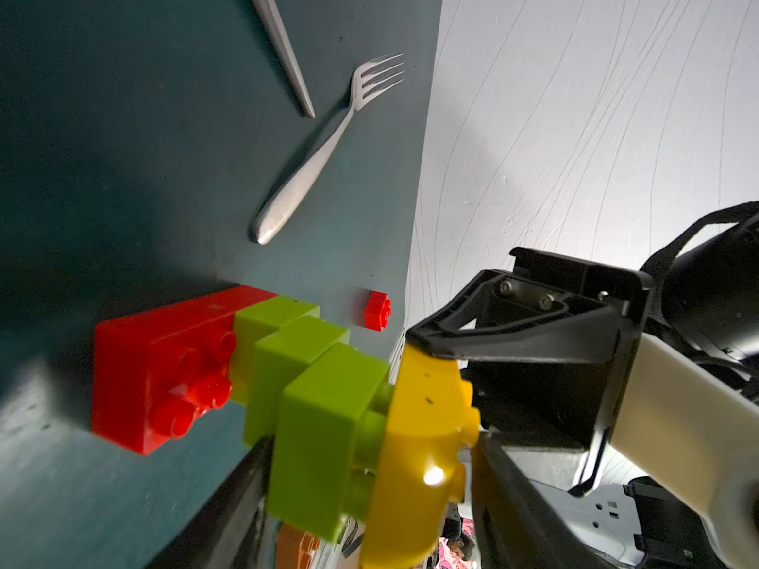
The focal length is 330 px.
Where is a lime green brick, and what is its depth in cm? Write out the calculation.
Pixel: (330, 424)
Edges: (276, 431), (379, 450)
Span in pixels = √((379 − 276)² + (450 − 431)²) = 105 px
Physical span ≈ 2.4 cm
Depth = focal length × physical span / span in pixels = 330 × 2.4 / 105 = 7.5 cm
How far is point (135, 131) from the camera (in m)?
0.089
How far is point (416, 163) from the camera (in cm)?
53.6
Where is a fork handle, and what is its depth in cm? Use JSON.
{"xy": [284, 201], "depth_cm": 16.3}
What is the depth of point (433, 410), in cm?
8.5
